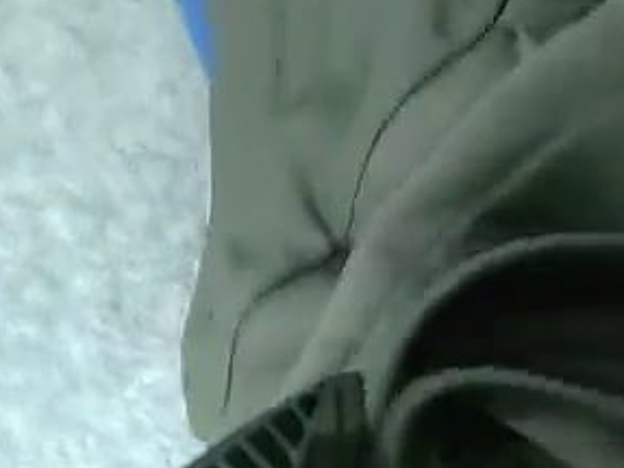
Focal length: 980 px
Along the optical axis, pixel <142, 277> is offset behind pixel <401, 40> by 8.1 centimeters.
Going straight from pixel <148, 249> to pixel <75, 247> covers 2.6 centimeters.
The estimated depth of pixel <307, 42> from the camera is 19.3 centimeters.
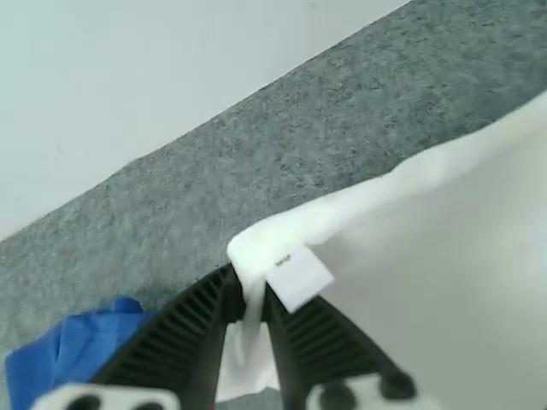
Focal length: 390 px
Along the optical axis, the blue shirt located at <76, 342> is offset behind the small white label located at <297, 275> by 13.7 centimeters.
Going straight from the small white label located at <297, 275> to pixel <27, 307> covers 31.1 centimeters.
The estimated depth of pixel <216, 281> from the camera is 12.0 centimeters.
